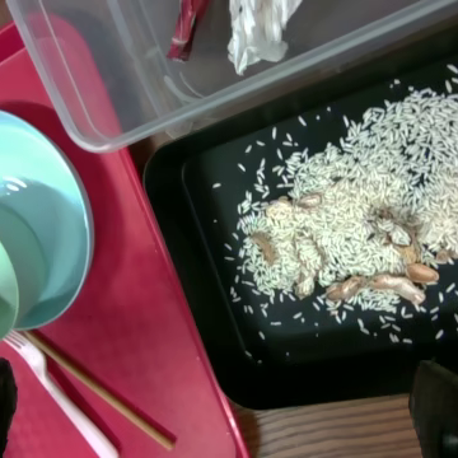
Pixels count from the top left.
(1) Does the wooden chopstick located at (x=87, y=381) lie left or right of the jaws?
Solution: Looks like left.
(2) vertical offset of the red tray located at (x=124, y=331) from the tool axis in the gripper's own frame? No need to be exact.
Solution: Move the gripper 0.15 meters down.
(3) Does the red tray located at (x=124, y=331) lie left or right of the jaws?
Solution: Looks like left.
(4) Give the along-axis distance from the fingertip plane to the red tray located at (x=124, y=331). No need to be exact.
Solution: Around 0.20 meters to go.
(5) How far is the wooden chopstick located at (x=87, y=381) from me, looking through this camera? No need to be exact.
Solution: About 0.36 meters.
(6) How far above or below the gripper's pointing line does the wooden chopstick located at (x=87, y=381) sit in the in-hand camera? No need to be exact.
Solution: Offset is 0.20 meters down.
